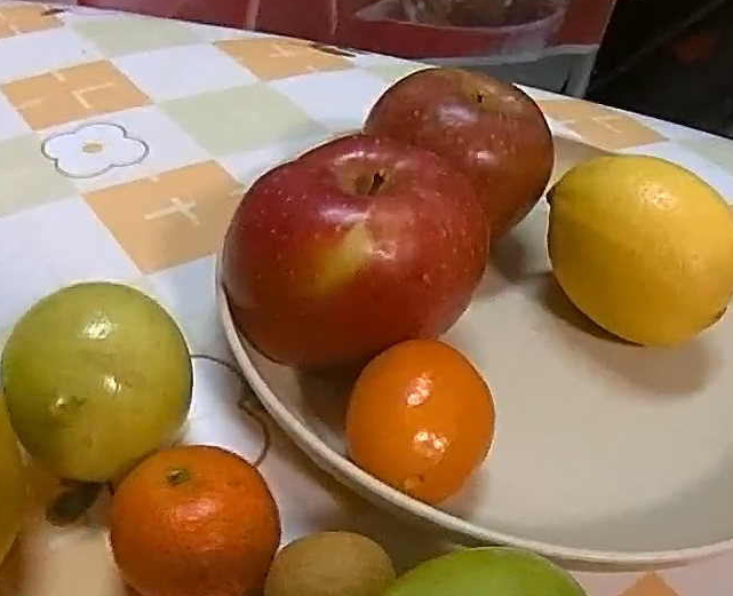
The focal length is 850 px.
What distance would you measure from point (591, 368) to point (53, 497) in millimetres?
159

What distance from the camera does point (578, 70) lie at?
1.28 m

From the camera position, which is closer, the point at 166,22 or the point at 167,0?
the point at 166,22

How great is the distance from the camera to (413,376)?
0.20 metres

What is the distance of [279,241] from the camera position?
20.2 centimetres

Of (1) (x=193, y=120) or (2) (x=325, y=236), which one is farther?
(1) (x=193, y=120)

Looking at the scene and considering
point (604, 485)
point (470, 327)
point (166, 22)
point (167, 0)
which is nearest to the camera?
point (604, 485)

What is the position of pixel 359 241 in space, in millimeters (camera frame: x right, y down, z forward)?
(-2, -13, 199)

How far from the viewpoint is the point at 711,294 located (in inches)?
9.37

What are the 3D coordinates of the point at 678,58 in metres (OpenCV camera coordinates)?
(0.477, -0.390, 1.253)

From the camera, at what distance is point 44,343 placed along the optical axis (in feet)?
0.60

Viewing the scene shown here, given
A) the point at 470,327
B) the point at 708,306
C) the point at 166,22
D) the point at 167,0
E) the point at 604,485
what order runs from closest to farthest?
the point at 604,485 < the point at 708,306 < the point at 470,327 < the point at 166,22 < the point at 167,0

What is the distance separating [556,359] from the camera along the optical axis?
0.840 ft

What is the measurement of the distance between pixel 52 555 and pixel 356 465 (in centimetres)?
7.6

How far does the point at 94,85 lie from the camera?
365 mm

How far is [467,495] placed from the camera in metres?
0.21

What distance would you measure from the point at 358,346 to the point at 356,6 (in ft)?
2.85

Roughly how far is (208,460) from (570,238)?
12.9 cm

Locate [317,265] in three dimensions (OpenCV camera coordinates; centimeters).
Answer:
(-1.1, -0.8, 19.9)

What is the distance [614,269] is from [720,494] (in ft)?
0.23

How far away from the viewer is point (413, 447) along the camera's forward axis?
7.41 inches

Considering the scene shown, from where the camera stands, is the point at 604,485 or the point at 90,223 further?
the point at 90,223

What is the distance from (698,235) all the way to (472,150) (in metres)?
0.07
